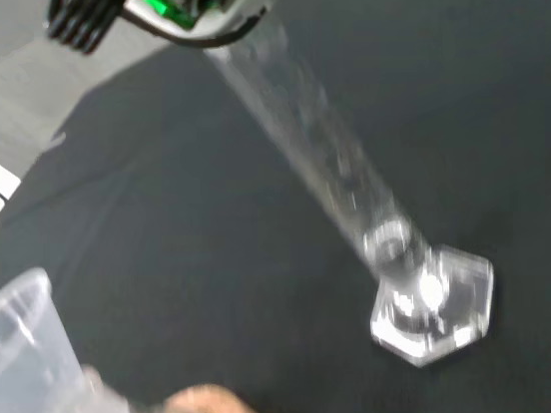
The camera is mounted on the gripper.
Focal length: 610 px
I'm wondering how far pixel (x=126, y=124) is from pixel (x=498, y=132). Give it in centimetres. Just the number. 50.6
What is the depth value of pixel (x=498, y=132)? Give it in centimetres. Just the number. 35.0
Where along the depth axis is pixel (x=411, y=73), counting from the camera? Give it in centimetres. Just the number. 45.5
Depth reading at pixel (x=177, y=136)? Give it in centimetres. Just the number. 62.5
How far off is pixel (x=408, y=375) from whoever took this picture? Give it in centimetres. Just the number. 26.6
